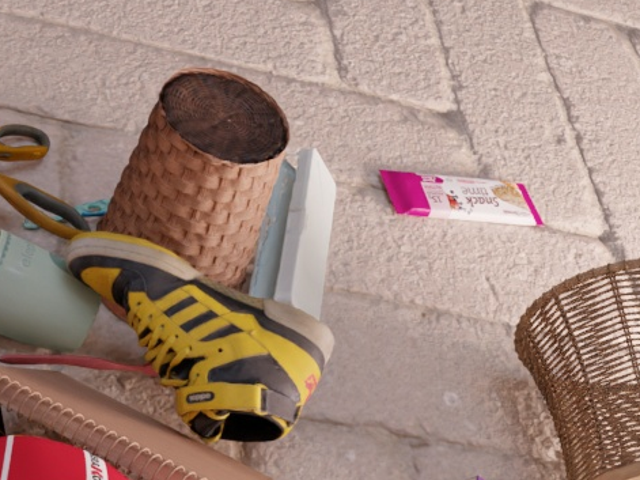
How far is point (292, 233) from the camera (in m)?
1.179
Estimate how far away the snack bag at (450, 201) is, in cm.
142.9
